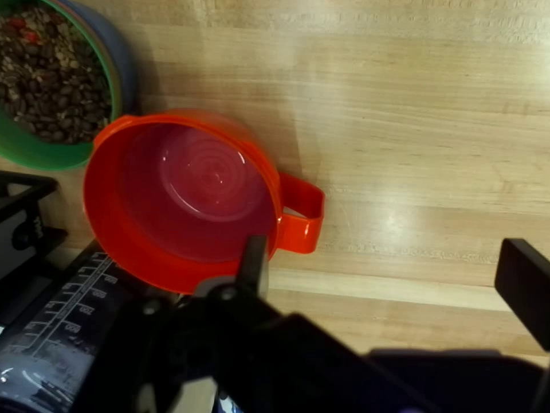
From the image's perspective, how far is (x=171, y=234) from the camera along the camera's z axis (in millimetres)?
355

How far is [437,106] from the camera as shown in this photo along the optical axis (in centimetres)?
30.3

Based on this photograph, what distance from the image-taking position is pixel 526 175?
1.036 ft

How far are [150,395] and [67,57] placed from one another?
31.2 cm

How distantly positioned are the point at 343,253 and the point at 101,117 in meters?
0.230

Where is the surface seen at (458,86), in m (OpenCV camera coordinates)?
(0.132, -0.086, 0.294)

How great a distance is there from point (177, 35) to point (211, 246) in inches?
6.51

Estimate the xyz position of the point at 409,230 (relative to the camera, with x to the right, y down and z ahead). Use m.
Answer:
(0.117, 0.021, 0.355)

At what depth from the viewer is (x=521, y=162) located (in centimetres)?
31.2

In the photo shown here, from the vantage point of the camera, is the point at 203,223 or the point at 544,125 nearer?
the point at 544,125

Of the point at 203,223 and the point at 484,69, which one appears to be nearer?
the point at 484,69

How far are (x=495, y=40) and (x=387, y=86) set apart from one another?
0.078 meters

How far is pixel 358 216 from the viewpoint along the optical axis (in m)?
0.357

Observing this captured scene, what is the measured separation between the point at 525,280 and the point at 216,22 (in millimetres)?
259

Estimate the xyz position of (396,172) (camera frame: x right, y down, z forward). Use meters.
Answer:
(0.098, -0.027, 0.332)

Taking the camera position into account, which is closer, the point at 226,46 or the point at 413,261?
the point at 226,46

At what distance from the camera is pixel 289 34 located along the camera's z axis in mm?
297

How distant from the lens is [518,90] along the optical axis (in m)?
0.288

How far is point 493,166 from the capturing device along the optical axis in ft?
1.039

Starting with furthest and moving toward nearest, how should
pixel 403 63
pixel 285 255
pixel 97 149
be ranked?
pixel 285 255 > pixel 403 63 > pixel 97 149

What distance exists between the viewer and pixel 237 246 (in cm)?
35.7

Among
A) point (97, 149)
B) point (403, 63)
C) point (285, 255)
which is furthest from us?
point (285, 255)

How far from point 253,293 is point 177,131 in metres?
0.247
